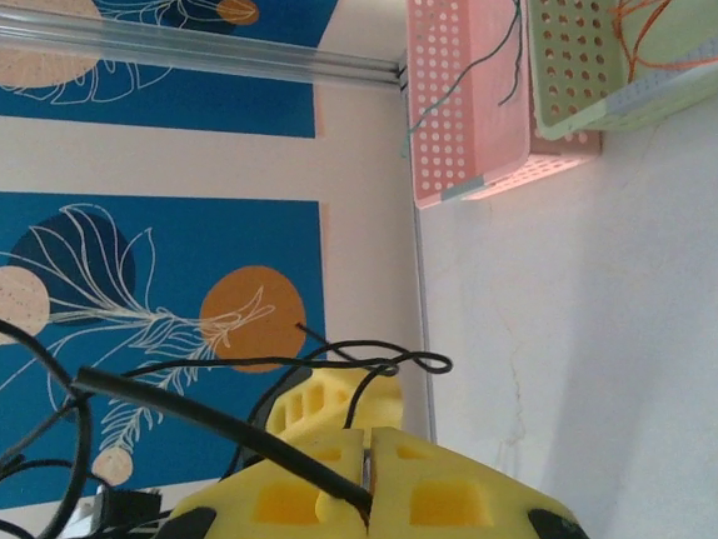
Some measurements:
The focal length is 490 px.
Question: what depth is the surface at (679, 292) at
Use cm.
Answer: 34.7 centimeters

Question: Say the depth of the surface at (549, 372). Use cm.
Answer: 47.6 centimeters

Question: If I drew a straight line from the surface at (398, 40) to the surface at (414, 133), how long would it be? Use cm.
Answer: 30.6 centimeters

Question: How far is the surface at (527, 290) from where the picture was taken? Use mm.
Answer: 508 millimeters

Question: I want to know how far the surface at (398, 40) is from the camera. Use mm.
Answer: 797 millimeters

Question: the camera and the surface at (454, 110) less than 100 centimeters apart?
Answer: yes

